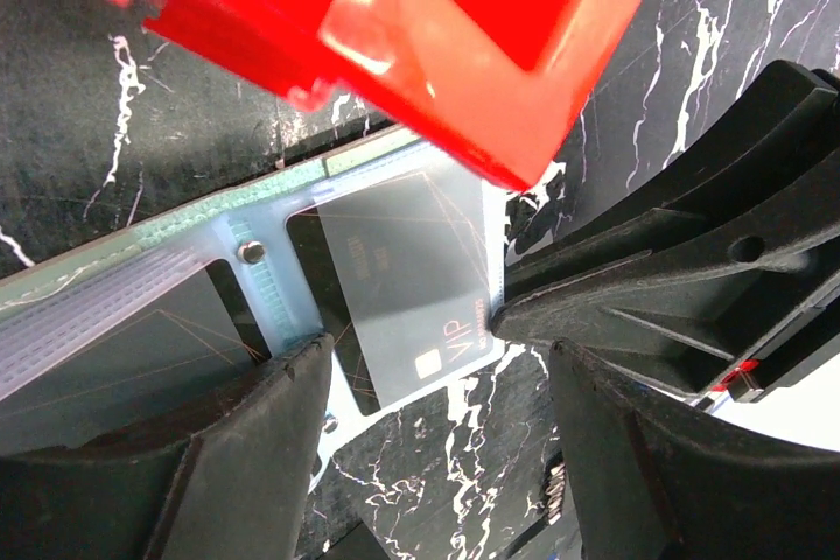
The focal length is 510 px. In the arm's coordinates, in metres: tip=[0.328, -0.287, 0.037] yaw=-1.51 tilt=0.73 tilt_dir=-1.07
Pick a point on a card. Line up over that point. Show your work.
Card: at (408, 280)
Going straight down, the gripper lands at: (403, 317)
Offset right in the image: about 0.003 m
Offset up in the image: about 0.014 m
Image right, in the arm's axes = (cos(yaw), sin(yaw)) = (cos(-1.51), sin(-1.51)) = (0.061, -0.998)
Image up, in the arm's axes = (-sin(yaw), cos(yaw)) = (0.998, 0.061)
Move = offset right * image right + offset up * image up = 0.003 * (0.061, -0.998) + 0.014 * (0.998, 0.061) = (0.014, -0.002) m
New position = tip + move = (0.328, -0.287) + (0.014, -0.002) = (0.342, -0.289) m
Length of the move = sqrt(0.014^2 + (-0.002)^2) = 0.014 m
Lined up to begin with (within 0.02 m)? 0.014 < 0.02, so yes
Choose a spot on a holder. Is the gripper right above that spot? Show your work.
Holder: at (134, 309)
Going straight down, the gripper lands at: (403, 317)
Offset right in the image: about -0.067 m
Offset up in the image: about 0.033 m
Image right, in the arm's axes = (cos(yaw), sin(yaw)) = (cos(-1.51), sin(-1.51)) = (0.061, -0.998)
Image up, in the arm's axes = (-sin(yaw), cos(yaw)) = (0.998, 0.061)
Move = offset right * image right + offset up * image up = -0.067 * (0.061, -0.998) + 0.033 * (0.998, 0.061) = (0.029, 0.069) m
New position = tip + move = (0.328, -0.287) + (0.029, 0.069) = (0.357, -0.218) m
Length of the move = sqrt(0.029^2 + 0.069^2) = 0.075 m
Lined up (within 0.02 m)? 0.075 >= 0.02, so no
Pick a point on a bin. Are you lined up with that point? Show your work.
Bin: at (426, 58)
Going straight down, the gripper lands at: (403, 317)
Offset right in the image: about -0.044 m, after correcting for the viewing angle (in raw pixels, the point is right of the landing spot)
Offset up in the image: about 0.091 m
Image right, in the arm's axes = (cos(yaw), sin(yaw)) = (cos(-1.51), sin(-1.51)) = (0.061, -0.998)
Image up, in the arm's axes = (-sin(yaw), cos(yaw)) = (0.998, 0.061)
Move = offset right * image right + offset up * image up = -0.044 * (0.061, -0.998) + 0.091 * (0.998, 0.061) = (0.088, 0.049) m
New position = tip + move = (0.328, -0.287) + (0.088, 0.049) = (0.416, -0.238) m
Length of the move = sqrt(0.088^2 + 0.049^2) = 0.101 m
Lined up (within 0.02 m)? 0.101 >= 0.02, so no
